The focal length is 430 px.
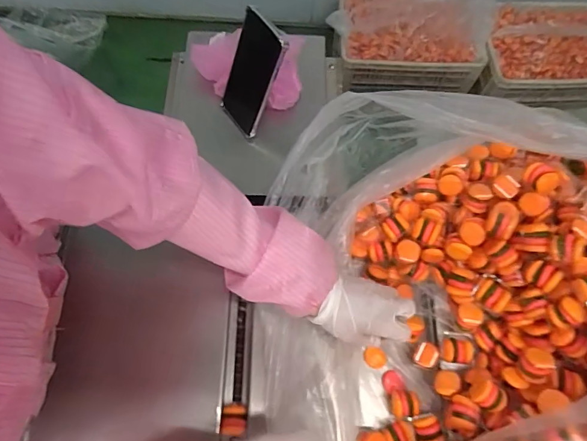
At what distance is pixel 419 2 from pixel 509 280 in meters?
1.139

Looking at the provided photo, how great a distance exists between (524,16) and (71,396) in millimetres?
1650

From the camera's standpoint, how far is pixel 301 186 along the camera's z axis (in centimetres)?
59.5

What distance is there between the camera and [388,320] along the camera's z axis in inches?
18.49

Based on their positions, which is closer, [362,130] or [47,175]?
[47,175]

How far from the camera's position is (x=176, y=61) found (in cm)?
75.4

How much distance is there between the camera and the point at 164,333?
56.6 cm

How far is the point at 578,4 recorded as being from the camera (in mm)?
1441

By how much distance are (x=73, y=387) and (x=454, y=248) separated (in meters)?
0.501

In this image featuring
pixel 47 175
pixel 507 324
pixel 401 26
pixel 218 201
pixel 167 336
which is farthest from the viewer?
pixel 401 26

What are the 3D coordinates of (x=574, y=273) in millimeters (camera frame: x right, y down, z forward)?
(306, 58, 463)

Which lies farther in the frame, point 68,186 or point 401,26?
point 401,26

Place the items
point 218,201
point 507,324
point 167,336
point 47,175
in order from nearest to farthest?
point 47,175, point 218,201, point 507,324, point 167,336

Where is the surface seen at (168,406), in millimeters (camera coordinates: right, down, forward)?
(-152, 228, 529)

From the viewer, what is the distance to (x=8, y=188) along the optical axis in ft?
0.872

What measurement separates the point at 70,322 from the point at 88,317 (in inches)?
0.89

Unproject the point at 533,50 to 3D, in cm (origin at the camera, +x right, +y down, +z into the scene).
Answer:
(79.0, -56.0, 138.7)

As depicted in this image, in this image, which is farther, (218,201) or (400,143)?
(400,143)

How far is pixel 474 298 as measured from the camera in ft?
1.692

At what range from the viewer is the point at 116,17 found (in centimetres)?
167.4

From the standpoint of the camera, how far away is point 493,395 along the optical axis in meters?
0.456

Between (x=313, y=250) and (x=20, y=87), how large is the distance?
0.285 meters

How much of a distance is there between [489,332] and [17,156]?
0.510 metres
